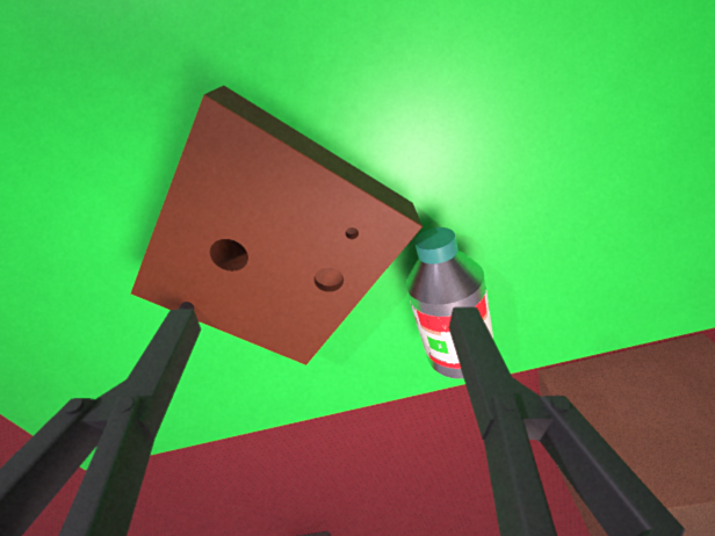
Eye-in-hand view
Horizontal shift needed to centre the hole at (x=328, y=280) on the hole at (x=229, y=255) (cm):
8
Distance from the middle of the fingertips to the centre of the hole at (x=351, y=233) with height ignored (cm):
3
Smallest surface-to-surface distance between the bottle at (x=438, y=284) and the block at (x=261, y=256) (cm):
1
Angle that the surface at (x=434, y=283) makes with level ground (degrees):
42
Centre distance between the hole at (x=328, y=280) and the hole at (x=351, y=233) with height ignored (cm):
4
